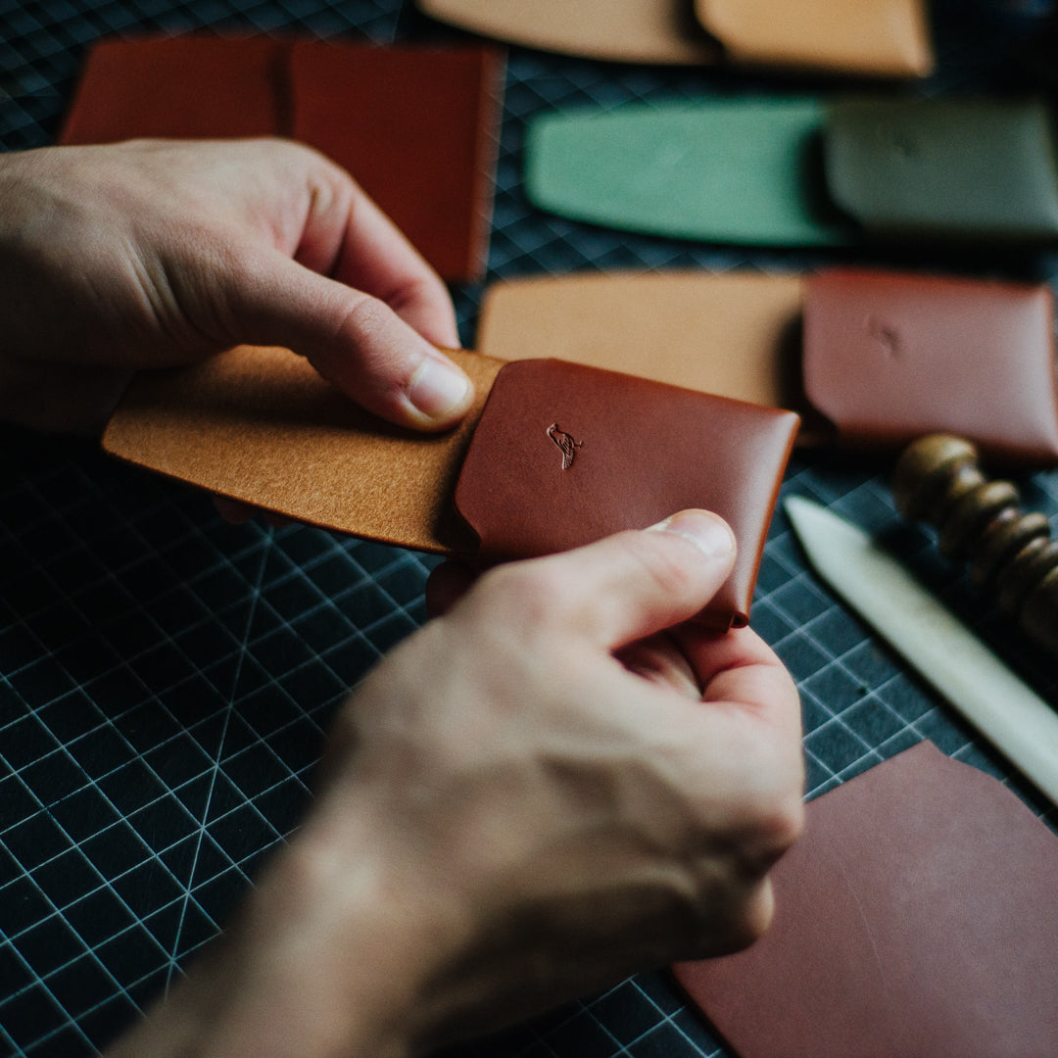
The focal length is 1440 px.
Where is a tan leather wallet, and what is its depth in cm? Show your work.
Location: (478, 467)
Edges: (108, 425), (780, 478)
Span in pixels = √((780 − 108)² + (478 − 425)²) = 674 px
Actual span ≈ 17.5 cm
Depth = focal length × actual span / span in pixels = 1440 × 17.5 / 674 = 37.4 cm
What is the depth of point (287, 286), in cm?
38.8
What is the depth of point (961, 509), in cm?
41.4
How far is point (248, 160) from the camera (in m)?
0.43
